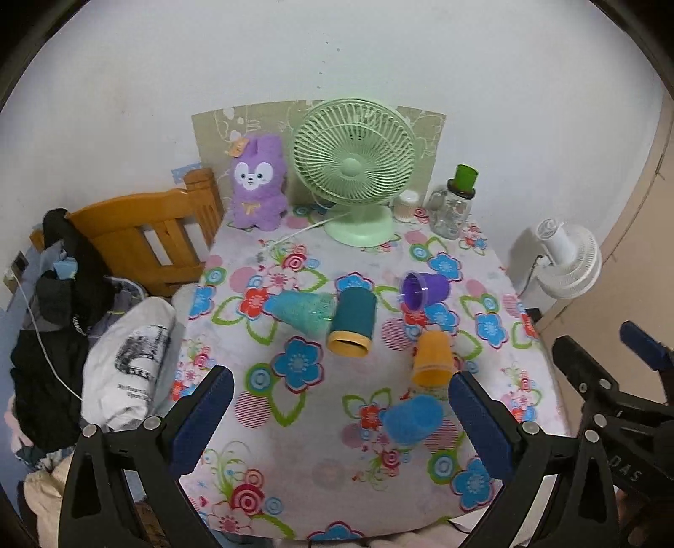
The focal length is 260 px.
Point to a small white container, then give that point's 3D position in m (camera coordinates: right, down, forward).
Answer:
(407, 205), at (0.168, -0.219, 0.602)

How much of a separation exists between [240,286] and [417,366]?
0.360 metres

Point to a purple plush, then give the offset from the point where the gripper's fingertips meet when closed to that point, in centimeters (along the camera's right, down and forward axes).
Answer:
(257, 186), offset (-17.9, -27.1, 38.1)

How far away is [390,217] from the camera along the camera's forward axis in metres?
0.615

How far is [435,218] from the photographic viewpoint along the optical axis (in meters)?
0.597

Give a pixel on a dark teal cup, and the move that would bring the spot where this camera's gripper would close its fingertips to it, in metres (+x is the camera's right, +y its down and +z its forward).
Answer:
[353, 323], offset (0.021, 0.009, 0.257)

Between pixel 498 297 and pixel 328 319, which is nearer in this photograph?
pixel 328 319

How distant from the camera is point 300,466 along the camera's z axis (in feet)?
0.992

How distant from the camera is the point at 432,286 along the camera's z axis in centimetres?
43.2

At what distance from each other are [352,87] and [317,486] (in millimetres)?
726

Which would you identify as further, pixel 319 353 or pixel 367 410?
pixel 319 353

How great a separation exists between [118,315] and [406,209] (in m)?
0.975

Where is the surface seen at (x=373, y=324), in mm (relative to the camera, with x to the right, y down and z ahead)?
(55, 49, 413)

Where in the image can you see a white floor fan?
(565,261)

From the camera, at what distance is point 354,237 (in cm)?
56.9

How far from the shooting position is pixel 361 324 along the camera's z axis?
38.9 centimetres

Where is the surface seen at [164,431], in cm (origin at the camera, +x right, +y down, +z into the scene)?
(-5.7, 4.4, 6.1)

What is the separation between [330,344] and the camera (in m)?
0.408

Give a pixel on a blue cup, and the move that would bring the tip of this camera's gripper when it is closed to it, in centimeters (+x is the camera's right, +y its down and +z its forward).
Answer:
(413, 420), offset (9.0, 11.9, 14.8)

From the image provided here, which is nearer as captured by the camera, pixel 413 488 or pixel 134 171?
pixel 413 488

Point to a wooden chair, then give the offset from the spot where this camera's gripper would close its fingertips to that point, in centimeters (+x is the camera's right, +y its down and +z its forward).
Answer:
[128,242], offset (-68.9, -20.3, 49.3)

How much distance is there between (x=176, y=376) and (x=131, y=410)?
0.194 m

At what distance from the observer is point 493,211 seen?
706 millimetres
